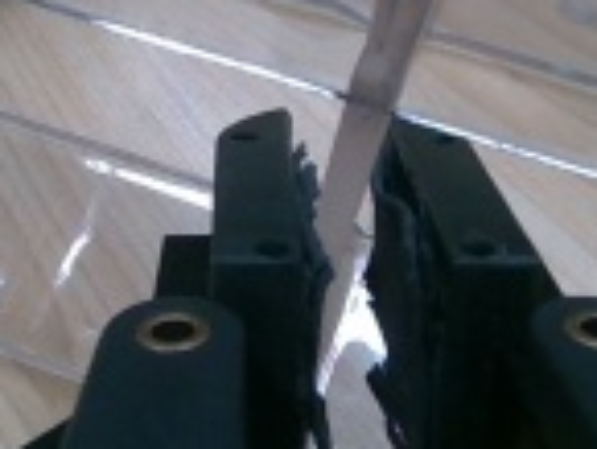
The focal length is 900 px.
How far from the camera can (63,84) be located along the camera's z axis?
0.17 metres

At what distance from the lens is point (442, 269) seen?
0.08 meters

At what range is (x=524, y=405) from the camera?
7.6 centimetres

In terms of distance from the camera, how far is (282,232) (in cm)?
7.9

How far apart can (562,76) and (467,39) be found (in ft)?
0.07

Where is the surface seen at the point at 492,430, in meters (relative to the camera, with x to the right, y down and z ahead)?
(0.017, 0.018, 0.081)

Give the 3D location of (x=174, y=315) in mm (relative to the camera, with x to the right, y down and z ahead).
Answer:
(-10, 7, 70)

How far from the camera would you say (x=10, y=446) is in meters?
0.14

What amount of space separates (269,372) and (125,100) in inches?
4.18

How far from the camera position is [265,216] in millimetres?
81

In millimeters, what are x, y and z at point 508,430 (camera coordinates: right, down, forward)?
(18, 17, 80)

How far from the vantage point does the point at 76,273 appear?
0.15m

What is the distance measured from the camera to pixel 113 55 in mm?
177

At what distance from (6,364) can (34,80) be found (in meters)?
0.06

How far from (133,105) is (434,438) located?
0.11 m

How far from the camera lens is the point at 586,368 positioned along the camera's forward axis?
0.218 feet
